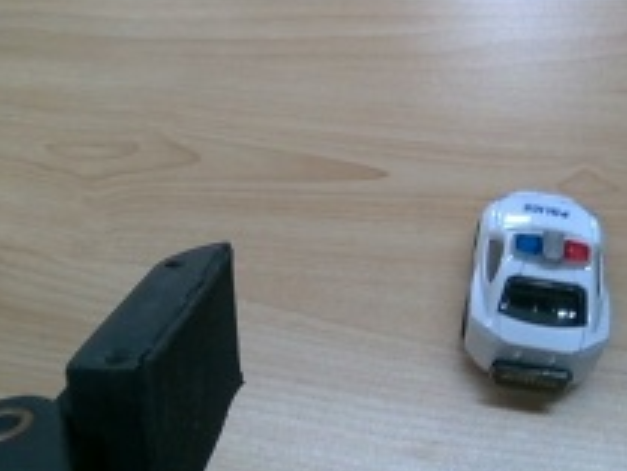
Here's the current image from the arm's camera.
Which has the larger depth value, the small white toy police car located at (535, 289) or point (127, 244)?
point (127, 244)

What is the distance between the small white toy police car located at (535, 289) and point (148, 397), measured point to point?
5.2 inches

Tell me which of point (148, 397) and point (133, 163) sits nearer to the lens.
point (148, 397)

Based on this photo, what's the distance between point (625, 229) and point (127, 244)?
6.9 inches

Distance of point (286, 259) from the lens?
8.9 inches

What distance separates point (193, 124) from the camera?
10.5 inches

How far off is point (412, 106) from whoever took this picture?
10.2 inches

